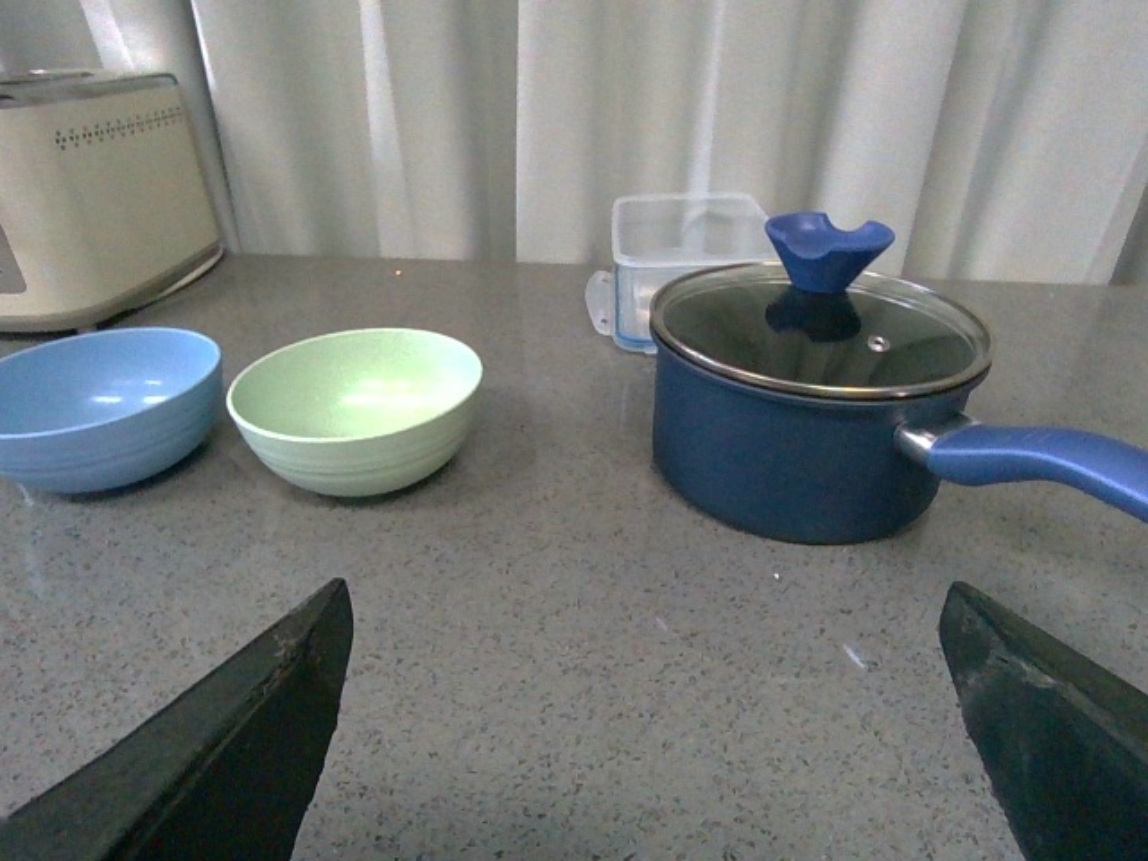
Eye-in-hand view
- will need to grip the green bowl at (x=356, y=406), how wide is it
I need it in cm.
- ~12.2 centimetres
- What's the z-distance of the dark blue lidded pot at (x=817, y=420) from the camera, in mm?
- ~309 millimetres
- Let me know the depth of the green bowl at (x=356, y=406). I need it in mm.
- ~442 millimetres
